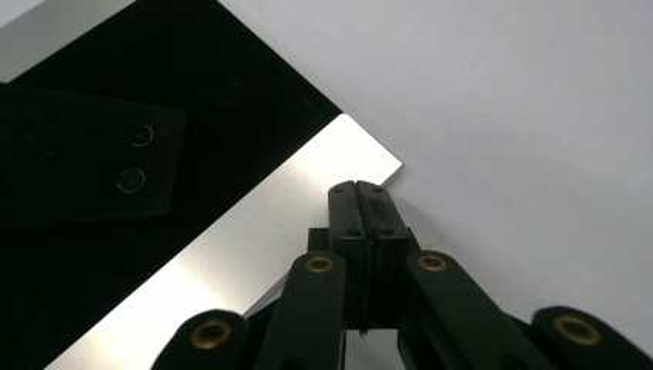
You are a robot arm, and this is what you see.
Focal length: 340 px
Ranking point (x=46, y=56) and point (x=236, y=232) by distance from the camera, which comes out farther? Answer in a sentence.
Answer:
Between point (x=46, y=56) and point (x=236, y=232), the one lying at greater depth is point (x=46, y=56).
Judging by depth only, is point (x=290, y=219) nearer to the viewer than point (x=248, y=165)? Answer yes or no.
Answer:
Yes
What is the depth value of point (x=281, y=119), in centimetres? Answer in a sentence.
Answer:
Along the camera's viewing axis, point (x=281, y=119) is 12.7 cm out.
